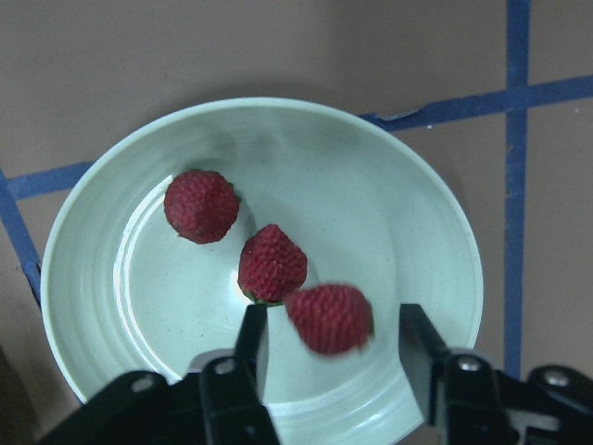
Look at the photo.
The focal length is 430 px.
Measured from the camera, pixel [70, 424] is 9.0 centimetres away.
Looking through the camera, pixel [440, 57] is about 18.4 centimetres away.
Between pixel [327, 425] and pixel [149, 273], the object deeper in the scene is pixel [327, 425].
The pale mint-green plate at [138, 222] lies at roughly 19.3 centimetres from the camera.
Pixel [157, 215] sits 19.4 centimetres from the camera.
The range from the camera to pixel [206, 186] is 17.6 centimetres.
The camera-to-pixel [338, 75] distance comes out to 18.5 centimetres.
